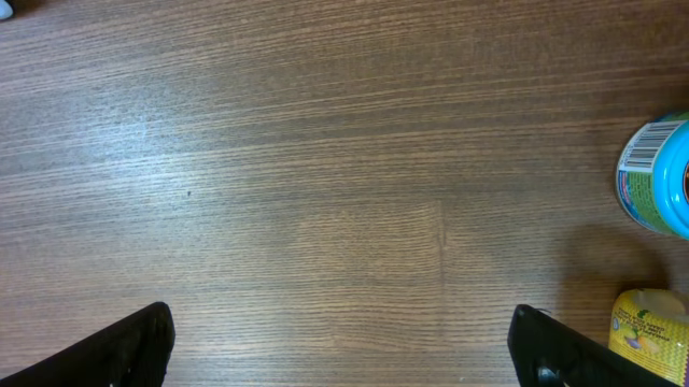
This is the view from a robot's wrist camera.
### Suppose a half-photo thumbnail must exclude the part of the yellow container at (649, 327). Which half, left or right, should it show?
left

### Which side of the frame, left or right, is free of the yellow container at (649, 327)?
left

